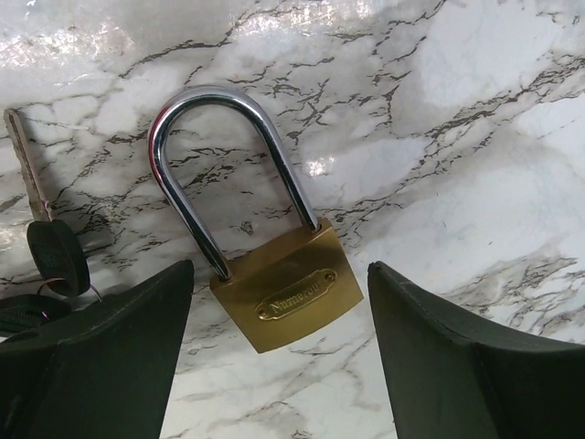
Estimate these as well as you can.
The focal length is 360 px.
Operator: What's the depth to the point at x=484, y=162?
Robot: 6.7 inches
Operator: How far is the point at x=20, y=22 from where the picture was taken?
Robot: 4.1 inches
Operator: Depth estimate for the point at x=293, y=78, please.
Robot: 5.2 inches
